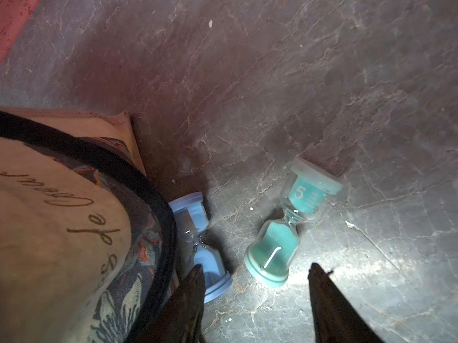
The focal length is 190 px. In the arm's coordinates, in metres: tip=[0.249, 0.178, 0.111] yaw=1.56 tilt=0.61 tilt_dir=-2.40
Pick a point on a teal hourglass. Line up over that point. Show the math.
Teal hourglass: pixel (288, 226)
Going straight down, the gripper lands at: (299, 223)
Gap right in the image ≈ -0.007 m
Gap up in the image ≈ -0.001 m
Image right, in the arm's axes = (cos(yaw), sin(yaw)) = (cos(1.56), sin(1.56)) = (0.011, 1.000)
Image up, in the arm's axes = (-sin(yaw), cos(yaw)) = (-1.000, 0.011)
Move = gap right · image right + gap up · image up = -0.007 · (0.011, 1.000) + (-0.001) · (-1.000, 0.011) = (0.001, -0.007) m
Target = tip + move = (0.249, 0.178) + (0.001, -0.007) = (0.250, 0.171) m
Distance to move = √(0.001² + (-0.007)²) = 0.007 m
Lined up before moving (within 0.02 m)? 0.007 < 0.02, so yes
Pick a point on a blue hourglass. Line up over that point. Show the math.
Blue hourglass: pixel (210, 264)
Going straight down, the gripper lands at: (299, 223)
Gap right in the image ≈ -0.087 m
Gap up in the image ≈ -0.048 m
Image right, in the arm's axes = (cos(yaw), sin(yaw)) = (cos(1.56), sin(1.56)) = (0.011, 1.000)
Image up, in the arm's axes = (-sin(yaw), cos(yaw)) = (-1.000, 0.011)
Move = gap right · image right + gap up · image up = -0.087 · (0.011, 1.000) + (-0.048) · (-1.000, 0.011) = (0.047, -0.088) m
Target = tip + move = (0.249, 0.178) + (0.047, -0.088) = (0.296, 0.090) m
Distance to move = √(0.047² + (-0.088)²) = 0.100 m
Lined up before moving (within 0.02 m)? 0.100 ≥ 0.02, so no
